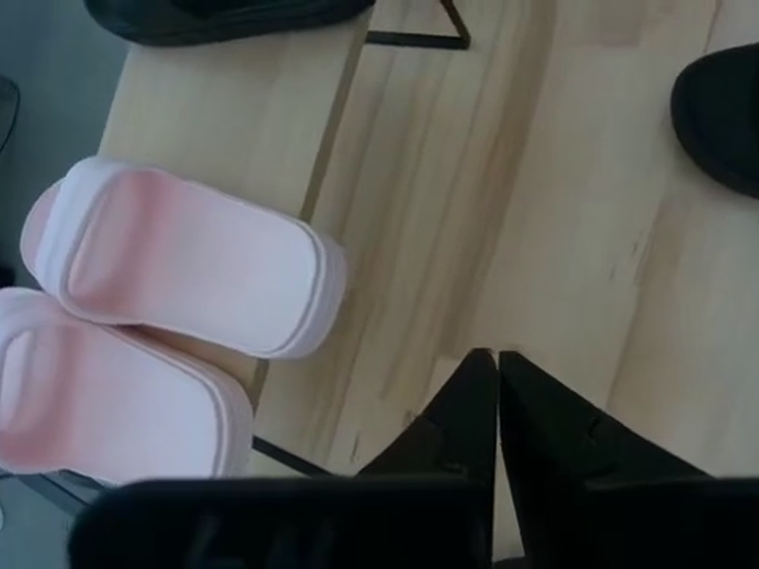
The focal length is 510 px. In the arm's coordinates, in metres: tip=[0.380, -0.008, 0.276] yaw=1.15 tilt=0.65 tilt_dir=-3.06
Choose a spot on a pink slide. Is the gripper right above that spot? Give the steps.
Pink slide: at (152, 252)
Where the gripper would land: (599, 392)
Gap right in the picture ≈ -0.233 m
Gap up in the picture ≈ 0.080 m
Picture right, in the arm's axes = (cos(yaw), sin(yaw)) = (cos(1.15), sin(1.15)) = (0.408, 0.913)
Picture up, in the arm's axes = (-sin(yaw), cos(yaw)) = (-0.913, 0.408)
Move = gap right × picture right + gap up × picture up = -0.233 × (0.408, 0.913) + 0.080 × (-0.913, 0.408) = (-0.168, -0.180) m
New position = tip + move = (0.380, -0.008) + (-0.168, -0.180) = (0.212, -0.188) m
Distance to move = √((-0.168)² + (-0.180)²) = 0.246 m
Lined up (within 0.02 m)? 0.246 ≥ 0.02, so no
